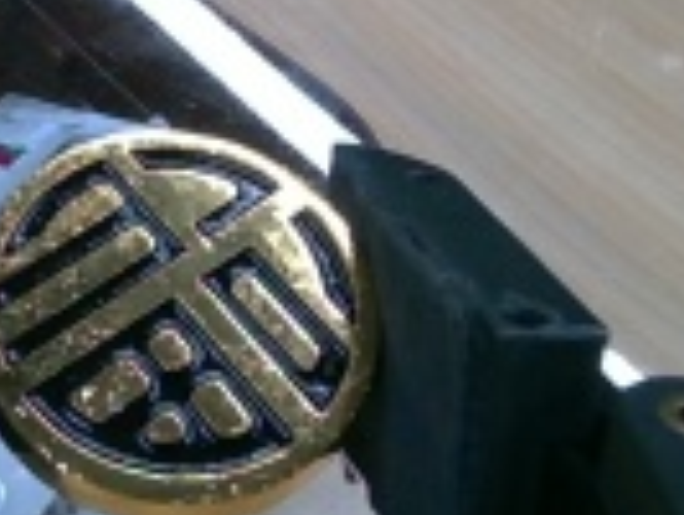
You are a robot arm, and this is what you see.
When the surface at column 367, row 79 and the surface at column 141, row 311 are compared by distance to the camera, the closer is the surface at column 141, row 311.
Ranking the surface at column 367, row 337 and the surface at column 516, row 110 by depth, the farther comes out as the surface at column 516, row 110.
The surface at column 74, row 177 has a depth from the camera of 93 millimeters.
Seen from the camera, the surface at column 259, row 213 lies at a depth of 95 millimeters.
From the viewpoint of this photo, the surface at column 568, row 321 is 78 millimeters away.
